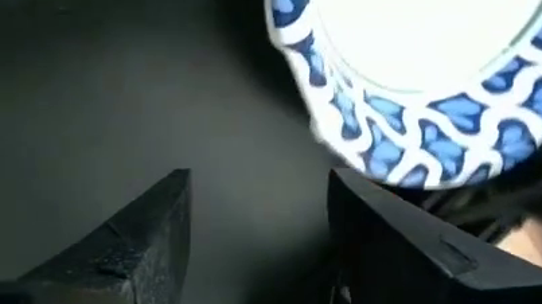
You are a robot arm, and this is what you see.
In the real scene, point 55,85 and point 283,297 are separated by 16.7 centimetres, point to point.
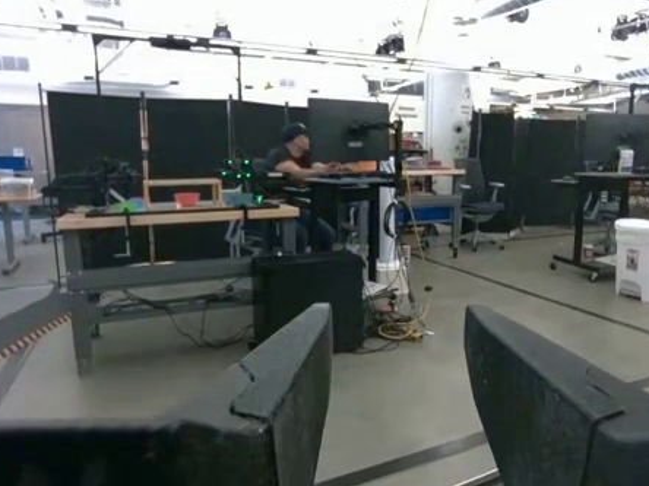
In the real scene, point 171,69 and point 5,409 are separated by 300.3 centimetres, point to point.
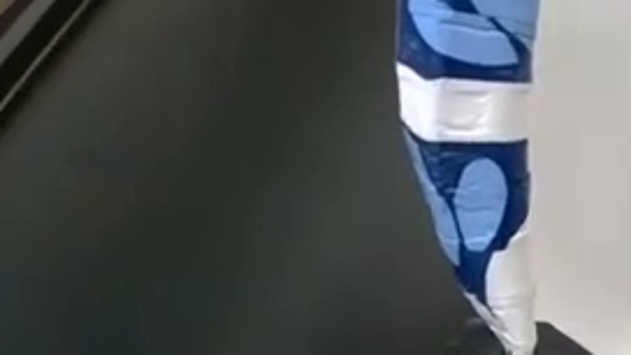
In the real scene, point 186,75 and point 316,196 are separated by 8.2 centimetres, point to point.
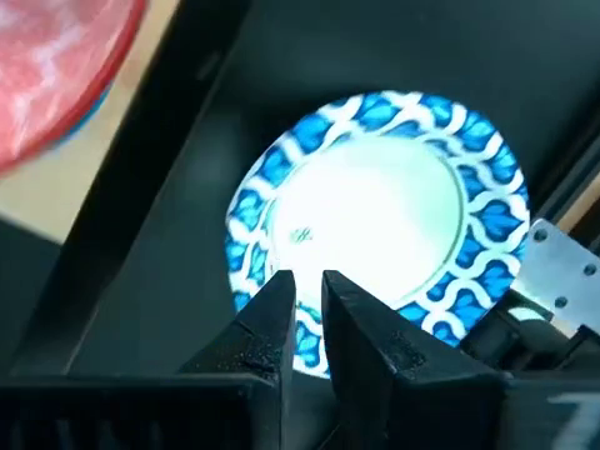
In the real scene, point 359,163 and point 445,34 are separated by 9.0 centimetres, point to point.
